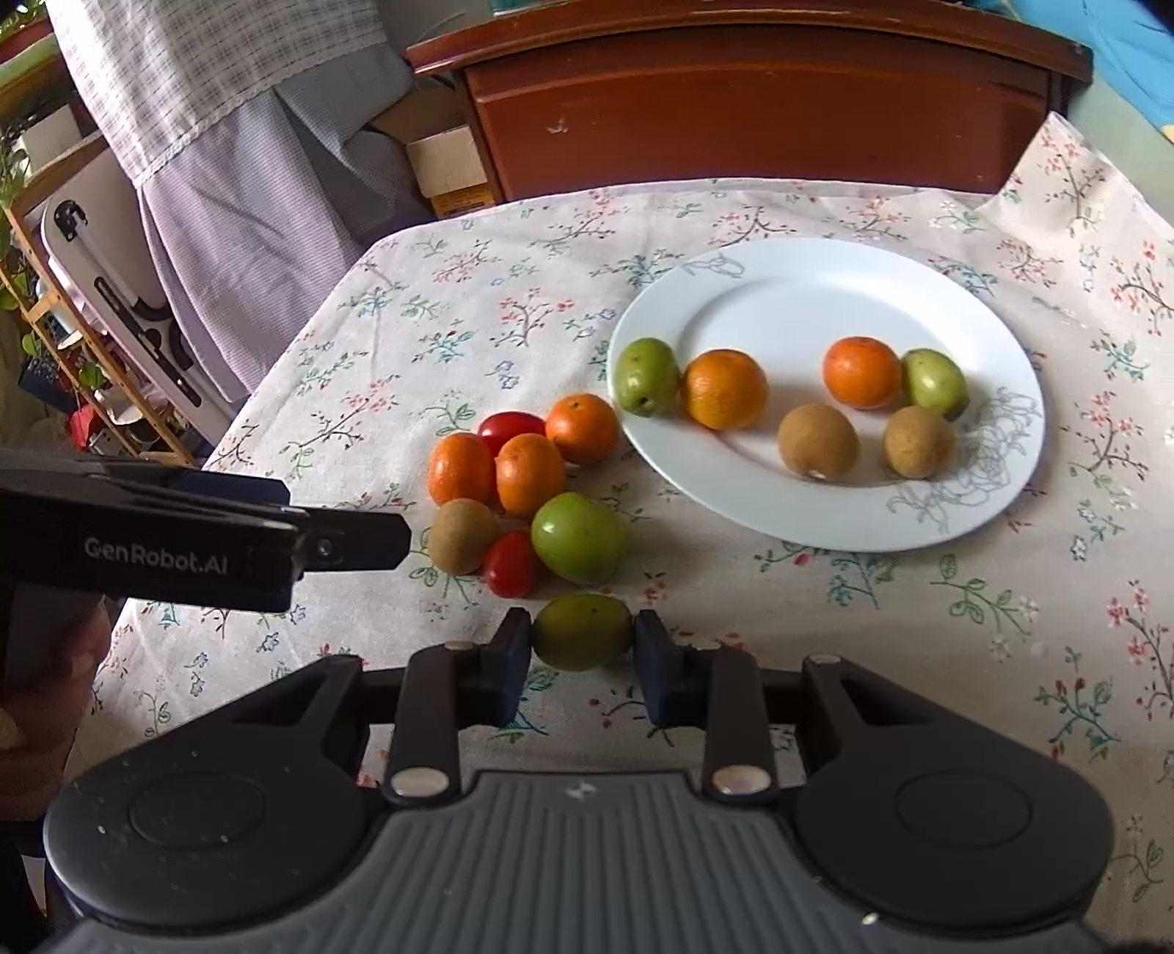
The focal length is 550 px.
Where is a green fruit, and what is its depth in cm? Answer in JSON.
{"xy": [580, 630], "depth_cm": 13.5}
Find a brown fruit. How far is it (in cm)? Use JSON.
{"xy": [817, 439], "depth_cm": 17.9}
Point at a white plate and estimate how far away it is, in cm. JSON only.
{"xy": [776, 299], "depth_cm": 26.2}
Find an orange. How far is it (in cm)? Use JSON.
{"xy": [723, 385], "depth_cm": 19.7}
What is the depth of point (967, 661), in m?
0.14
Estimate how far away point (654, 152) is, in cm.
34.2
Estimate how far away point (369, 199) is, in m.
0.52
